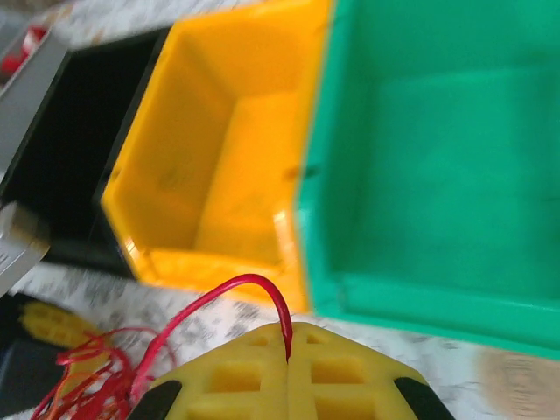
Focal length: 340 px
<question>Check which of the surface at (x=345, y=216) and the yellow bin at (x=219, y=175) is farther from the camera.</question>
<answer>The yellow bin at (x=219, y=175).</answer>
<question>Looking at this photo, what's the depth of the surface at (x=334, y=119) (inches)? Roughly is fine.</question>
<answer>Maybe 6in.</answer>
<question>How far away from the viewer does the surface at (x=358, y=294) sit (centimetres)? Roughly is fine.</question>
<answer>That's 16cm.</answer>
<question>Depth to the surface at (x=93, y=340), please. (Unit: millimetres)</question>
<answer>The surface at (x=93, y=340) sits about 233mm away.</answer>
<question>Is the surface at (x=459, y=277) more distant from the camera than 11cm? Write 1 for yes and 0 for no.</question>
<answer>1</answer>
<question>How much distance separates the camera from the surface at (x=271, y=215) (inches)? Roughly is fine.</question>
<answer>About 9in from the camera.</answer>
